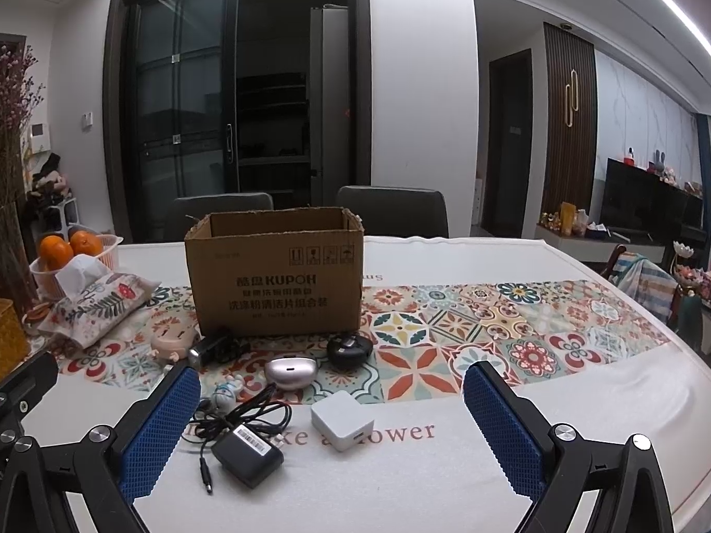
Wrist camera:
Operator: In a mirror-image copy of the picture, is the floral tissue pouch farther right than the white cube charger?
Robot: yes
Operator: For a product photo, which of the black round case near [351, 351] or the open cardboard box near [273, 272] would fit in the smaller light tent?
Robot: the black round case
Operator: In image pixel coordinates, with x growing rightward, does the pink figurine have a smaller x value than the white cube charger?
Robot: yes
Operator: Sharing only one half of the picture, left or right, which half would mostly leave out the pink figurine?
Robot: right
